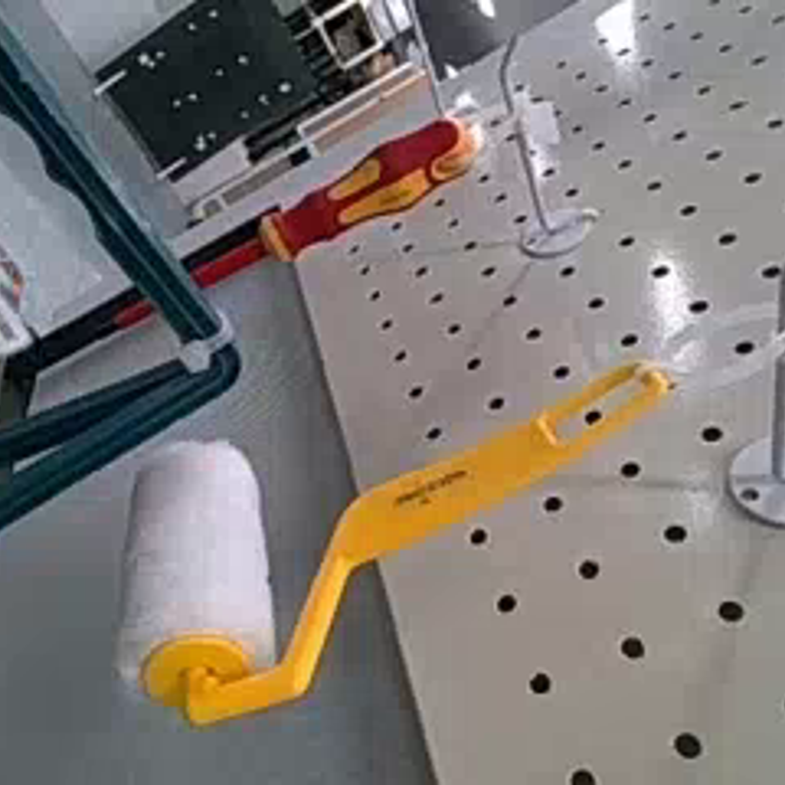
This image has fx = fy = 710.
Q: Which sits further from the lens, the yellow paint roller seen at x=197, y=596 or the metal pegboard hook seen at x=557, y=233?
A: the metal pegboard hook
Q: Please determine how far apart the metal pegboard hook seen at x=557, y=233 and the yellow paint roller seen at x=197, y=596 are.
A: roughly 266 millimetres
